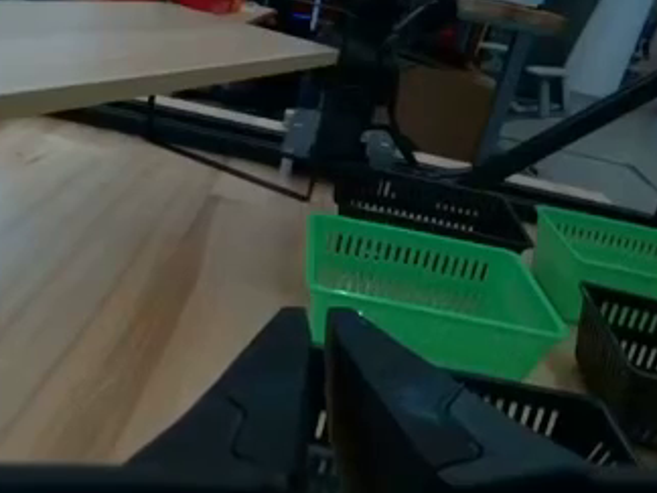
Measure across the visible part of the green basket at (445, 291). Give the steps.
True size ≈ 16.9 cm
Edges: (308, 274), (566, 327)
Apparent size = √((566 − 308)² + (327 − 274)²) = 263 px
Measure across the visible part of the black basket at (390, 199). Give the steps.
True size ≈ 17.6 cm
Edges: (334, 188), (521, 225)
Apparent size = √((521 − 334)² + (225 − 188)²) = 191 px
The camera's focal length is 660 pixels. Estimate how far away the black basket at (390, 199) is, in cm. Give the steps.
Depth = focal length × true size / apparent size = 660 × 17.6 / 191 = 60.8 cm
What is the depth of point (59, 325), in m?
0.382
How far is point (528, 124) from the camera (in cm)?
395.7
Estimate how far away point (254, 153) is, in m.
0.722
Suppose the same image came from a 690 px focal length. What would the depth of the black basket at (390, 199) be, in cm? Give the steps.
Depth = focal length × true size / apparent size = 690 × 17.6 / 191 = 63.6 cm
